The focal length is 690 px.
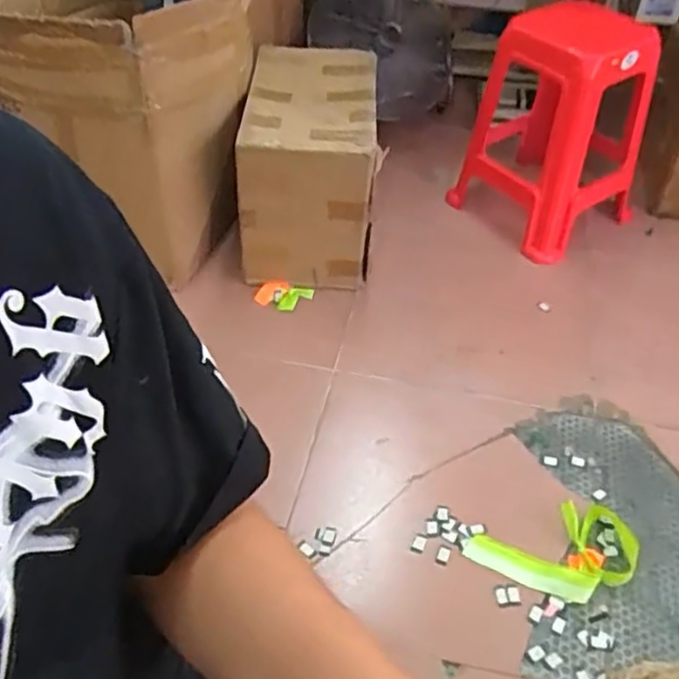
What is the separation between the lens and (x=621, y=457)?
55.69 inches

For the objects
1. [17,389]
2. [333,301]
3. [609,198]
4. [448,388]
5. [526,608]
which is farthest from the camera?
[609,198]

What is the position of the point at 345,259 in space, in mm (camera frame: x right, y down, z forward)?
(14, -196, 1689)

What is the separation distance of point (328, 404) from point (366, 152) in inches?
21.74

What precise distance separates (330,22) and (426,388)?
118.4cm

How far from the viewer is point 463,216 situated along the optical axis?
1.972m

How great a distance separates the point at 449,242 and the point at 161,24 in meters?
0.903

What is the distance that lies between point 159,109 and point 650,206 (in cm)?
133.6

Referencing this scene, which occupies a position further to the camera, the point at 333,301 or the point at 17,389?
the point at 333,301

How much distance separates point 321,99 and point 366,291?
47.1cm

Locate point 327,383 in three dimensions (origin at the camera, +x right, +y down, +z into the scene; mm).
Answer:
(-26, 98, 1540)

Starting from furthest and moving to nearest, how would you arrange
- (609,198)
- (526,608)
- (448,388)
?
(609,198), (448,388), (526,608)

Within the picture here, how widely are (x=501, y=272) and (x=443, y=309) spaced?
210 millimetres

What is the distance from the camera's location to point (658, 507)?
133.8 centimetres

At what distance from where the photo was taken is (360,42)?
6.638 ft

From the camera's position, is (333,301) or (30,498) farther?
(333,301)

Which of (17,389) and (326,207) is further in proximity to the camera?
(326,207)

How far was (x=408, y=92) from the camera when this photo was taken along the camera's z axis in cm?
227.1

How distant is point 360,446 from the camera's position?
142.6 cm

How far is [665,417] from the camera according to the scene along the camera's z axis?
1.473 metres

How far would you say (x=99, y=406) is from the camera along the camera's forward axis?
0.914ft

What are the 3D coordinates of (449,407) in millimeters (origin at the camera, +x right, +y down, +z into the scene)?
(239, 146, 1497)

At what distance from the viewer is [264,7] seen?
69.04 inches
